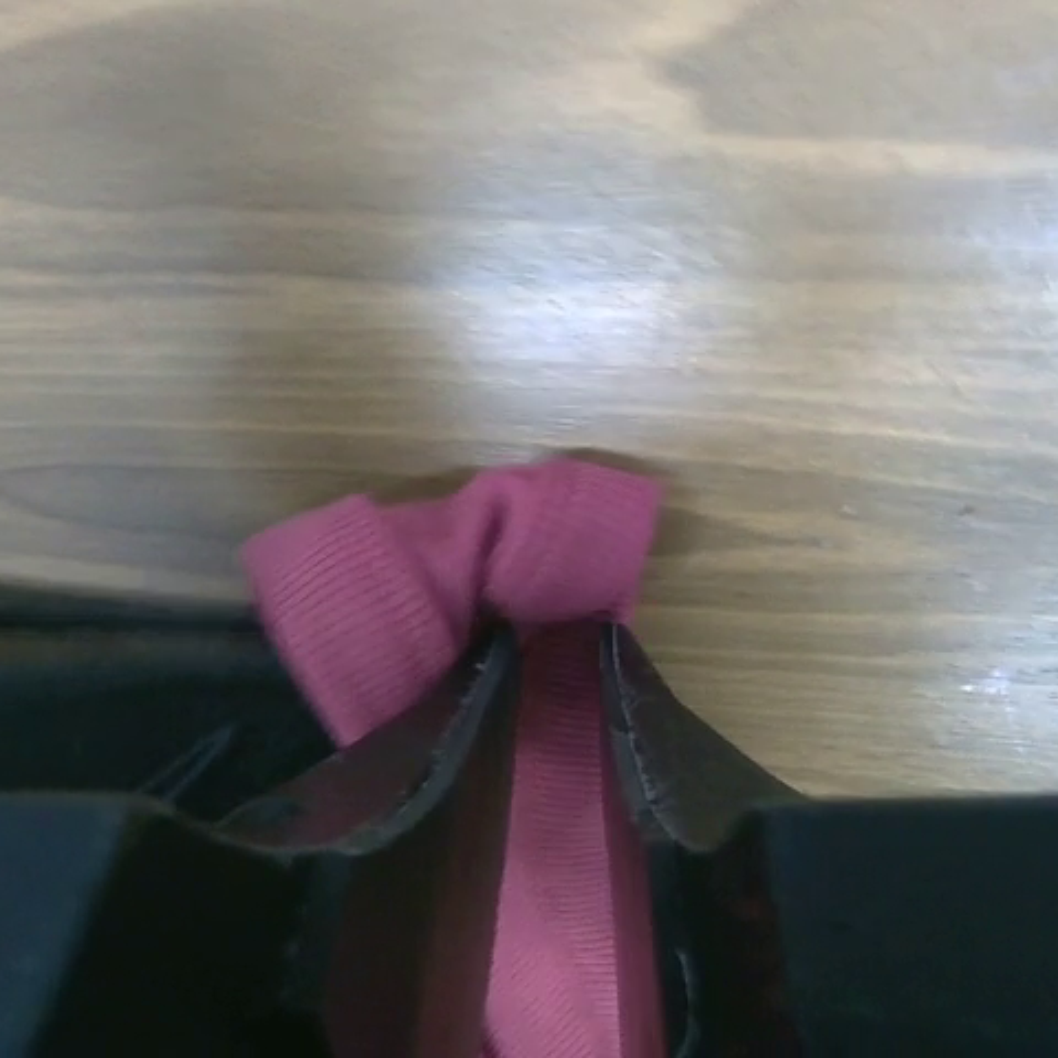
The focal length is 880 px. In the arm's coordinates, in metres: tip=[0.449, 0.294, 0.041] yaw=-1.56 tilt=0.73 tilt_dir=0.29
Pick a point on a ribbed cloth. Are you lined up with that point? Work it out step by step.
Ribbed cloth: pixel (373, 594)
Going straight down, the gripper lands at: (555, 647)
Offset right in the image ≈ -0.020 m
Offset up in the image ≈ 0.015 m
Image right, in the arm's axes = (cos(yaw), sin(yaw)) = (cos(-1.56), sin(-1.56)) = (0.011, -1.000)
Image up, in the arm's axes = (-sin(yaw), cos(yaw)) = (1.000, 0.011)
Move = offset right * image right + offset up * image up = -0.020 * (0.011, -1.000) + 0.015 * (1.000, 0.011) = (0.015, 0.020) m
Goal = tip + move = (0.449, 0.294) + (0.015, 0.020) = (0.464, 0.314) m
Length of the move = sqrt(0.015^2 + 0.020^2) = 0.025 m
Lined up (within 0.02 m)? 0.025 >= 0.02, so no
